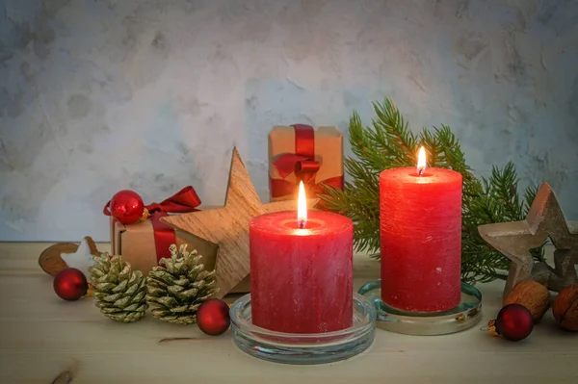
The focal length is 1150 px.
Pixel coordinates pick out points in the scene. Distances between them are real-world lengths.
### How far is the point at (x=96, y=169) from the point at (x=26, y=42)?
15.0 centimetres.

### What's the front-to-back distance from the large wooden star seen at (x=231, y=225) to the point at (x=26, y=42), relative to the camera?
16.9 centimetres.

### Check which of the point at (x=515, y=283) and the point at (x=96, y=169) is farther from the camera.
The point at (x=96, y=169).

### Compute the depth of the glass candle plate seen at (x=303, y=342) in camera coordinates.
88.3 centimetres.

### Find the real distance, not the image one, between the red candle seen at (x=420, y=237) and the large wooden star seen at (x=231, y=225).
18.1 centimetres.

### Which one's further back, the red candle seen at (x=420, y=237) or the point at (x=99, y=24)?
The point at (x=99, y=24).

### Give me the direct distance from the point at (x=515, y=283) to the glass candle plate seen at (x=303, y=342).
21.1 centimetres.

